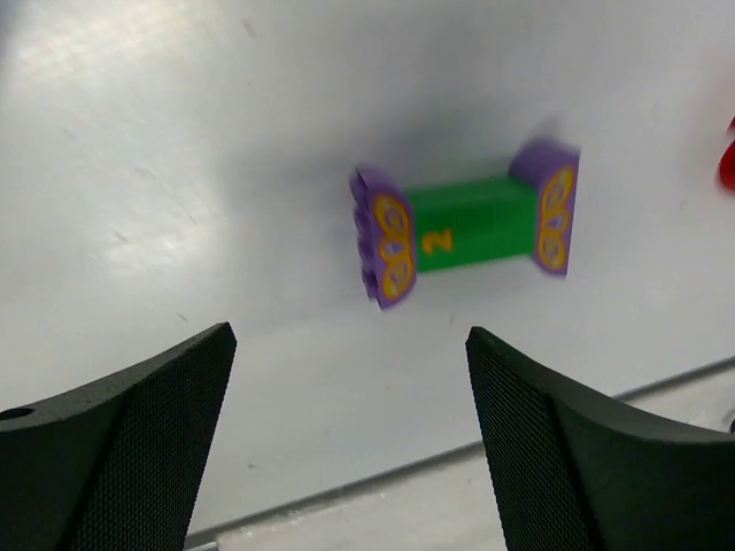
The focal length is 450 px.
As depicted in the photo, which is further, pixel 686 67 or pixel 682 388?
pixel 682 388

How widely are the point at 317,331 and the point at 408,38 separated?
0.500 feet

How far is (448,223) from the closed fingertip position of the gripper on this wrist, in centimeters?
7.9

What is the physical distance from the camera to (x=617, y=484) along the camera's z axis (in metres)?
0.06

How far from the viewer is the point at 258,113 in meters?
0.20

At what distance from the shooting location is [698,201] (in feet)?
0.83

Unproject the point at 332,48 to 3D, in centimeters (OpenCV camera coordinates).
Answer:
(-1.4, -9.7, 18.8)

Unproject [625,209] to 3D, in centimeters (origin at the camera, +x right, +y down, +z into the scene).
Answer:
(14.4, -3.8, 24.7)

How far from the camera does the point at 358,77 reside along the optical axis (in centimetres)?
19.5

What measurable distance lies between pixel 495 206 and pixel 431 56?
71 millimetres

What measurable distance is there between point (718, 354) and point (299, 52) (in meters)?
0.34

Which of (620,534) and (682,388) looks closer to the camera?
(620,534)

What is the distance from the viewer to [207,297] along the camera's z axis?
0.23 metres

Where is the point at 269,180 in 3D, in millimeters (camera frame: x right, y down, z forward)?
(-45, -46, 210)

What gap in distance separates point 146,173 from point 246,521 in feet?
0.81

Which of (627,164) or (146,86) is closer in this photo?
(146,86)

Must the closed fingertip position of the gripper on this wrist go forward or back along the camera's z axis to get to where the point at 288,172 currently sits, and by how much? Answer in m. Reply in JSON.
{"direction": "forward", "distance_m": 0.060}

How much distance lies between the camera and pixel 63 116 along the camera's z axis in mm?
184

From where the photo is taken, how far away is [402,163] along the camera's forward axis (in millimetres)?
216

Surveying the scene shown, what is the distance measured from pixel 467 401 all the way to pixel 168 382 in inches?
9.08

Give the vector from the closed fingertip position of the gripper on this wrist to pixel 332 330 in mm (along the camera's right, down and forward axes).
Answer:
(-13, 11, 104)

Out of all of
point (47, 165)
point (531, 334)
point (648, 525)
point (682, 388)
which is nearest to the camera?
point (648, 525)

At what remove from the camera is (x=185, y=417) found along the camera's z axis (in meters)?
0.11

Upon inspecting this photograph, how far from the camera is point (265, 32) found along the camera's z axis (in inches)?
7.16

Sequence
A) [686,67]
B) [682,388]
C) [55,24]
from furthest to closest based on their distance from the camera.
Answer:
[682,388], [686,67], [55,24]

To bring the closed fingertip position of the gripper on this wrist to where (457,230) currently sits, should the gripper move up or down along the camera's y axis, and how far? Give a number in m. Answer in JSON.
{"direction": "up", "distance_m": 0.039}

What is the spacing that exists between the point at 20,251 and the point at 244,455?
170 millimetres
